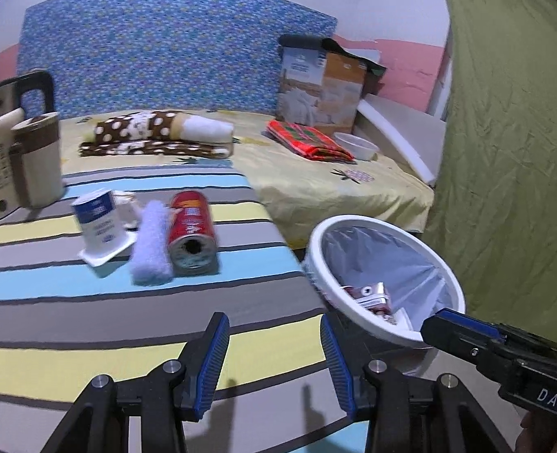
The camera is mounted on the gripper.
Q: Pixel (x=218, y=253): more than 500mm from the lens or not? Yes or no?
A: No
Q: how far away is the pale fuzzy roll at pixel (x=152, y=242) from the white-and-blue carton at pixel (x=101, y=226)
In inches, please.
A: Estimated: 2.2in.
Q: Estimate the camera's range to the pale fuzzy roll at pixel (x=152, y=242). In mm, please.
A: I'd say 219mm.
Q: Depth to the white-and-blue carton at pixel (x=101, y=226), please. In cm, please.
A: About 19.4cm from the camera.
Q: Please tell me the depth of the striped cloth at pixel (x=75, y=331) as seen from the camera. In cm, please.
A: Looks like 14.3cm.
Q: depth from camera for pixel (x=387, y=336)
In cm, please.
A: Estimated at 21.2cm.
